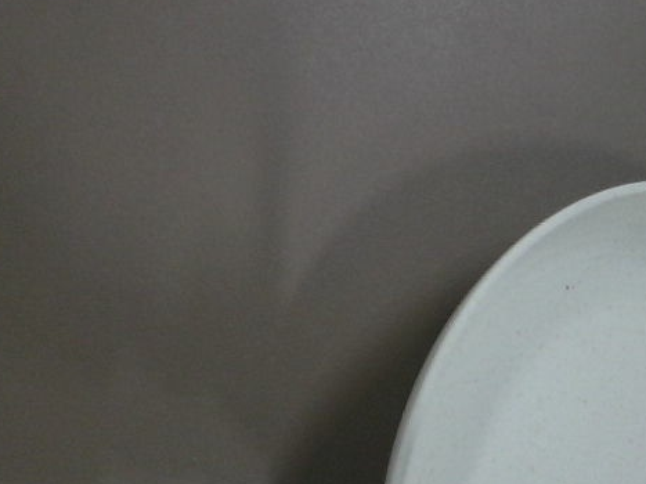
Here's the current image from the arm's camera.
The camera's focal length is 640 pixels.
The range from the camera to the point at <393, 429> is 19cm.
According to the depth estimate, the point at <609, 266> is 20cm from the camera.
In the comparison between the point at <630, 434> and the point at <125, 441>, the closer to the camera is the point at <125, 441>.
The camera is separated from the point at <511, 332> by 19cm.
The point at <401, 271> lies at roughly 19cm from the camera.
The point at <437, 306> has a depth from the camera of 19cm.
